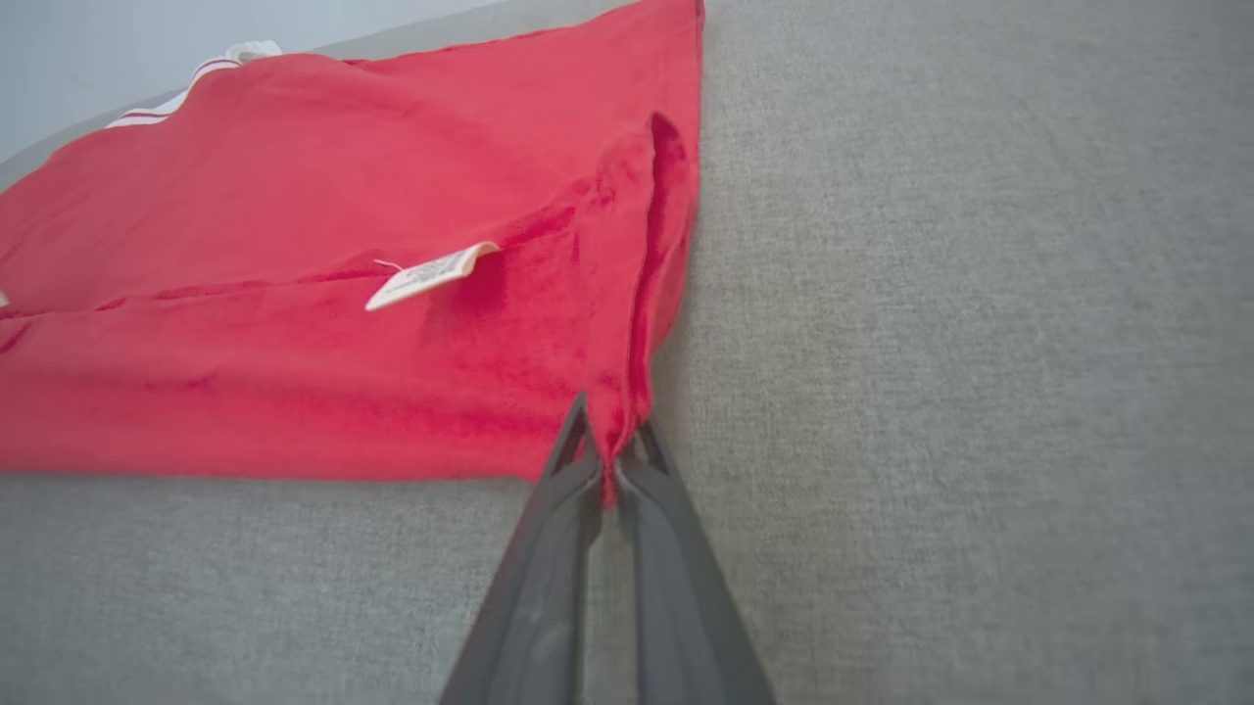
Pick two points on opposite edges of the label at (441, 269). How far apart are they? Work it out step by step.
Physical size ≈ 4.3 cm
Edge pixels: (372, 295), (499, 248)
Apparent size = sqrt((499 - 372)^2 + (295 - 248)^2) = 135 px
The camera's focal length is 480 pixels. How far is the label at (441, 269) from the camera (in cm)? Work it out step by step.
Depth = focal length * physical size / apparent size = 480 * 4.3 / 135 = 15.3 cm
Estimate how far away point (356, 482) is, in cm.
14.0
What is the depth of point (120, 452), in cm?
16.2
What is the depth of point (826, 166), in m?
0.160
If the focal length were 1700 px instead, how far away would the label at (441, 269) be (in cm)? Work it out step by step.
Depth = focal length * physical size / apparent size = 1700 * 4.3 / 135 = 54.1 cm
